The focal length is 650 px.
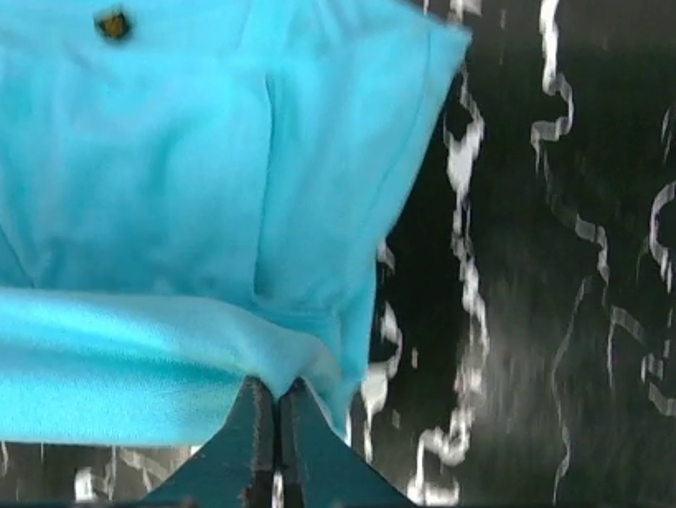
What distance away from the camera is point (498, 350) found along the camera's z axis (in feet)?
0.947

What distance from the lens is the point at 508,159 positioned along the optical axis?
292mm

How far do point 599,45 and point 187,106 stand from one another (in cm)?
18.3

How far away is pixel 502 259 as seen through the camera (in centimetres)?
29.0

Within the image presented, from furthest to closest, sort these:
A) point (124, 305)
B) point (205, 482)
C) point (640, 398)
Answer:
1. point (640, 398)
2. point (124, 305)
3. point (205, 482)

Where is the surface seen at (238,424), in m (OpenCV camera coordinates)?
(-0.017, 0.030, 0.109)

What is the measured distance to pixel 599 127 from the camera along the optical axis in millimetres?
288

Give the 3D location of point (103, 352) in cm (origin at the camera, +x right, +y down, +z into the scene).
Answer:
(-6.0, 2.5, 16.0)

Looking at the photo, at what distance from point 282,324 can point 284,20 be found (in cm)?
13.8

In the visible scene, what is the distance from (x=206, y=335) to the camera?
0.151 metres

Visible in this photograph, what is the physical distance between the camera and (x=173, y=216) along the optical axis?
303 mm

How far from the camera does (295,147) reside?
0.296 meters

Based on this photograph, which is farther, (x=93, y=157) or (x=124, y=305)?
(x=93, y=157)

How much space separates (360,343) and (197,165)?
0.112m

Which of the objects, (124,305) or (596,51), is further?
(596,51)

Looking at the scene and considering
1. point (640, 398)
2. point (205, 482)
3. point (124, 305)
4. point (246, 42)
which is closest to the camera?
point (205, 482)

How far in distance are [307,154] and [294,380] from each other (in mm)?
167

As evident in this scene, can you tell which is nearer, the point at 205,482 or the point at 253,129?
the point at 205,482

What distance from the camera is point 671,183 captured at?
11.13 inches

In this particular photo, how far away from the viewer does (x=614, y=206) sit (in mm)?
285

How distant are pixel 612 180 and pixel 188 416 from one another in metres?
0.214

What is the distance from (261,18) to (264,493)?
263 millimetres

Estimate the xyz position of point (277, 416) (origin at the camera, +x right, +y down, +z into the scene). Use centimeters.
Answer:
(-1.1, 3.0, 11.6)
